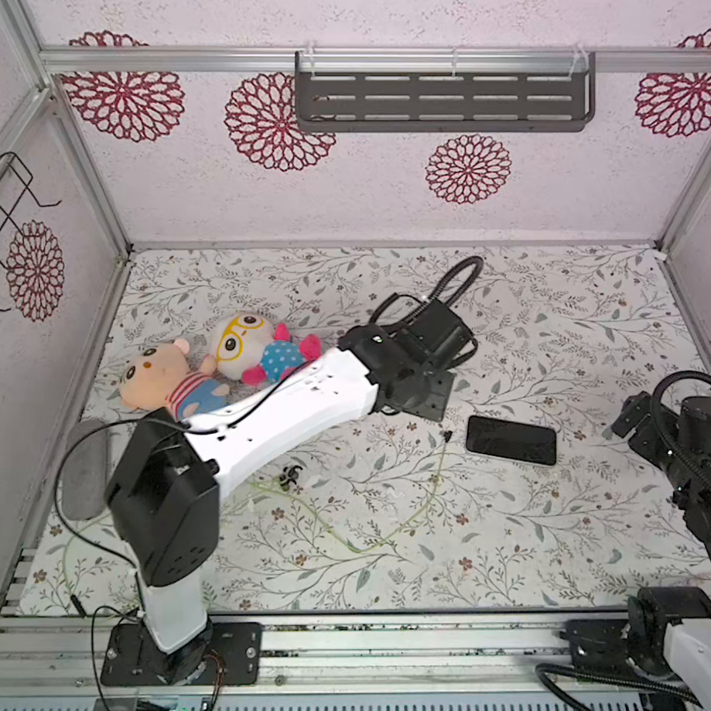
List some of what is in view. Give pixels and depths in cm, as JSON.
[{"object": "black smartphone", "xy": [480, 431], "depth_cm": 96.6}]
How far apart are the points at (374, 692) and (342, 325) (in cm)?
58.9
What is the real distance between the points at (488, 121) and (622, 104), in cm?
28.0
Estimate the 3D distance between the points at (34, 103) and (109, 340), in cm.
42.8
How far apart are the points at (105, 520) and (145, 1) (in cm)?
79.7
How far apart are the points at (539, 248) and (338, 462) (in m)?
0.634
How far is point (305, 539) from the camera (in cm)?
85.3
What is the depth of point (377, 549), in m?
0.844
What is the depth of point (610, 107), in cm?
104.1
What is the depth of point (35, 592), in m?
0.807
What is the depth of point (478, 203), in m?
1.202
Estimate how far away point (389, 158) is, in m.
1.124
